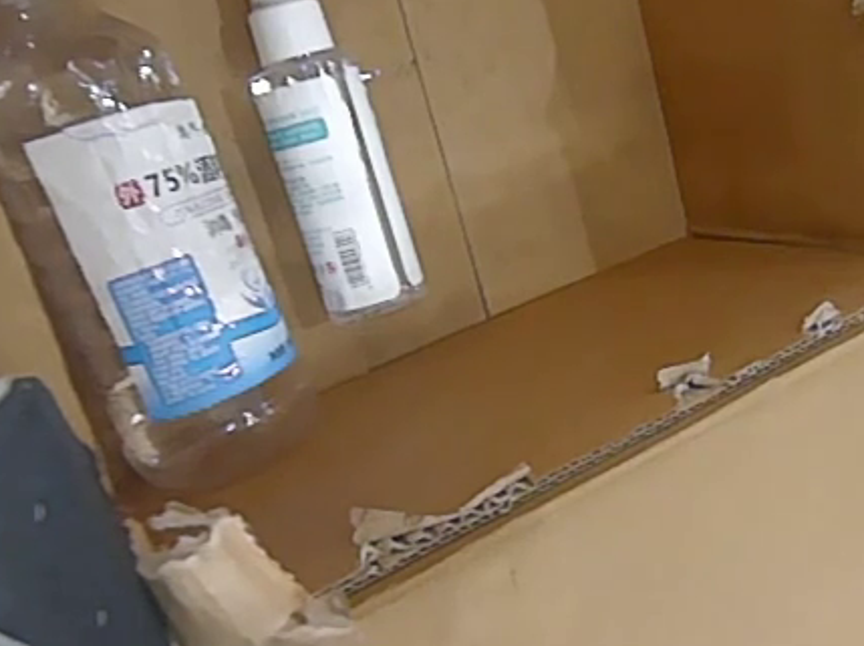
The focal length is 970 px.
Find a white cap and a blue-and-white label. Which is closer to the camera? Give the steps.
White cap: pixel (291, 29), depth ≈ 32.4 cm
Blue-and-white label: pixel (139, 192), depth ≈ 27.9 cm
Comparison: 27.9 < 32.4
Answer: blue-and-white label
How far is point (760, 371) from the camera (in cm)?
30.0
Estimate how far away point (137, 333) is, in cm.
28.9
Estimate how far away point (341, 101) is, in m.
0.331
